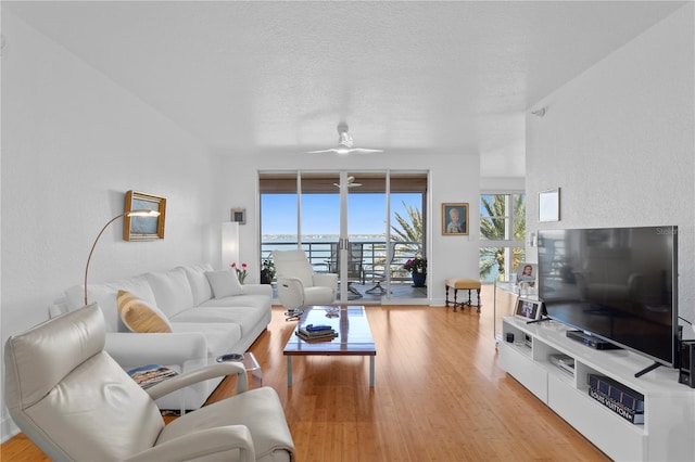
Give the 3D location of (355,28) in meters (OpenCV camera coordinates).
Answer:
(0.05, -1.32, 2.62)

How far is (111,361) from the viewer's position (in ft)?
5.97

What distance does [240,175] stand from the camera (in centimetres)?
700

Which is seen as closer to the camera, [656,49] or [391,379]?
[656,49]

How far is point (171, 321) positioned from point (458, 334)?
3.28m

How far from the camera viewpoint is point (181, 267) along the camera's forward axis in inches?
182

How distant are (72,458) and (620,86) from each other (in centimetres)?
377

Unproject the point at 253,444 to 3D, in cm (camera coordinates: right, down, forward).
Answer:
(-35, 80, 151)

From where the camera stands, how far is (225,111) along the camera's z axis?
4.41 m

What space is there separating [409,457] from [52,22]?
3427mm

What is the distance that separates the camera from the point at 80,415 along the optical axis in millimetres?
1441

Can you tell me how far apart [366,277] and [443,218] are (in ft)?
5.60

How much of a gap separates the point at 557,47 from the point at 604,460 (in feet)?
8.74

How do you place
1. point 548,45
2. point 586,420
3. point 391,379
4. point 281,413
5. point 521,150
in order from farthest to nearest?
point 521,150 → point 391,379 → point 548,45 → point 586,420 → point 281,413

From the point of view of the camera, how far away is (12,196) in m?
2.47

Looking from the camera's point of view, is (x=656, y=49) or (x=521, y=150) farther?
(x=521, y=150)

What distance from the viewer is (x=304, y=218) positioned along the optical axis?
7.20 metres

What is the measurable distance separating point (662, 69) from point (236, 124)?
4.14 meters

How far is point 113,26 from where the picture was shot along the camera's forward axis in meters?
2.60

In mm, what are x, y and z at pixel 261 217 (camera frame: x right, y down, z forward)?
(-1548, -243, 7199)

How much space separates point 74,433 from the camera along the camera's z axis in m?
1.39

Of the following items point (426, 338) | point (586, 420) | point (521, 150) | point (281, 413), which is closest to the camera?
point (281, 413)
